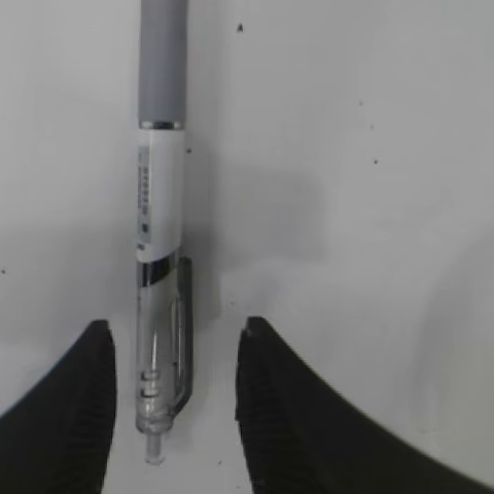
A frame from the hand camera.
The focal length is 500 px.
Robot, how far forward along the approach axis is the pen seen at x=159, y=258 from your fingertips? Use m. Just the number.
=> 0.014
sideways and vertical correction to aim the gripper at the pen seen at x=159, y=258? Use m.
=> 0.003 left, then 0.013 up
